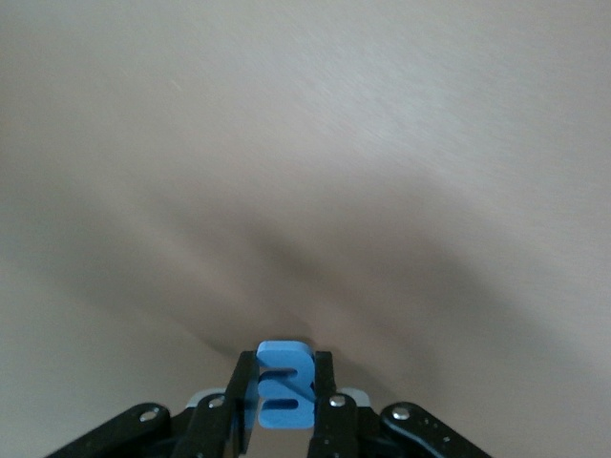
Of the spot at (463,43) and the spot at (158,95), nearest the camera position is the spot at (463,43).
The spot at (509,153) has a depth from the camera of 14.3 cm.
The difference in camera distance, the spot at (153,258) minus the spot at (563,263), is 2.9 cm.
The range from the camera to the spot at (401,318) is 16.1 cm.
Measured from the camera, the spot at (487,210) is 14.8 cm away.
